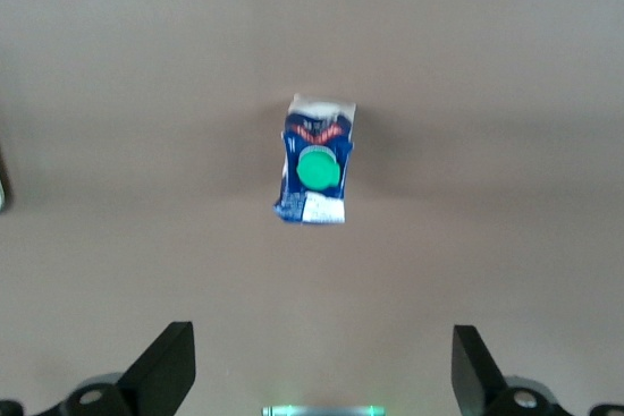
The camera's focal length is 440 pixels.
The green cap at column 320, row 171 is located 8.1 in from the end effector's fingertips.
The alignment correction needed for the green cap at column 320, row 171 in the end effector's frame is 0.7 in to the left and 1.6 in up.
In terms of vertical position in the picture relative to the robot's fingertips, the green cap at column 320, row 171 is further up.
